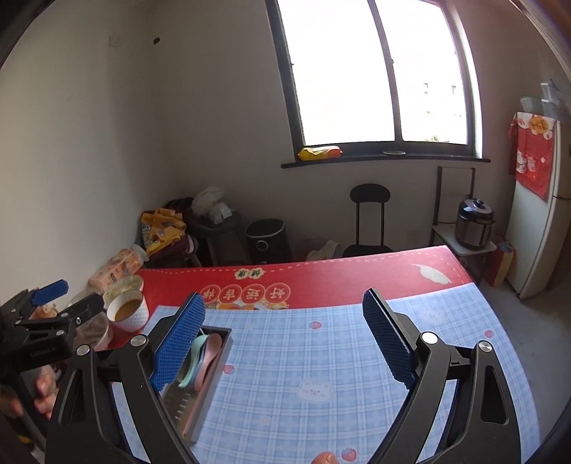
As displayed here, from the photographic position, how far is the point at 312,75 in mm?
1096

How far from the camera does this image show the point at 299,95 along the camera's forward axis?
117.1 centimetres

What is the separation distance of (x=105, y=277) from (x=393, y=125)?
1.775 meters

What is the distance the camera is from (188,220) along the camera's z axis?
1135 millimetres

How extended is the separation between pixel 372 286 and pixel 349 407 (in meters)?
0.339

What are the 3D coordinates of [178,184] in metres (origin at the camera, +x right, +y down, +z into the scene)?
(-0.712, -0.364, 1.374)

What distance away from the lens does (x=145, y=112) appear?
3.371ft

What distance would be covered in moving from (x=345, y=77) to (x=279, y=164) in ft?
2.397

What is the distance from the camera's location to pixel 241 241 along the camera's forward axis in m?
1.483

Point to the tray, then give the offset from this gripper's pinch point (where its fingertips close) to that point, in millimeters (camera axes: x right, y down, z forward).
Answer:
(214,371), offset (-133, 229, 234)

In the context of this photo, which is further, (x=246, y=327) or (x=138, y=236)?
(x=138, y=236)

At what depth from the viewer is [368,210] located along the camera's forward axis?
4.236 ft

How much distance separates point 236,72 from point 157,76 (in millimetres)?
582

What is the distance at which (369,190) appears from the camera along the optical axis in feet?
3.907

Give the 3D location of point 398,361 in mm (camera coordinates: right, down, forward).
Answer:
(46, 49, 68)

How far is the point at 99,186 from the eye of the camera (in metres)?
0.753

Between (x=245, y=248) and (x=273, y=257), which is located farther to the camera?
(x=245, y=248)
